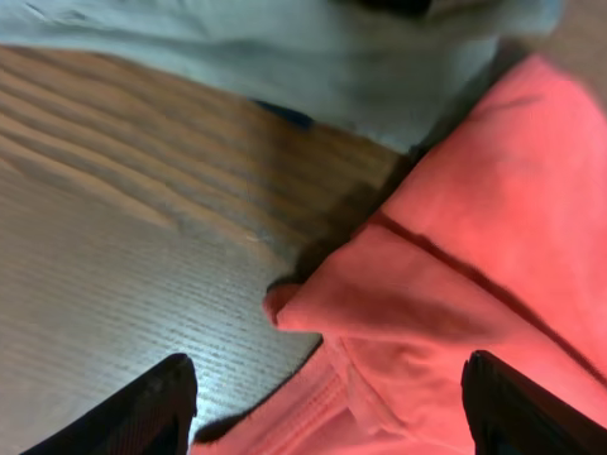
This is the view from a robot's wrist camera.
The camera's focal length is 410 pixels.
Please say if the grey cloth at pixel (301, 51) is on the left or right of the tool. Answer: left
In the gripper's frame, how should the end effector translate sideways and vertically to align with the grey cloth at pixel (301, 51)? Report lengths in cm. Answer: left by 1.1; up by 6.4
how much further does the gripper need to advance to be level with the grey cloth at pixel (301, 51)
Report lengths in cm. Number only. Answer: 10.5
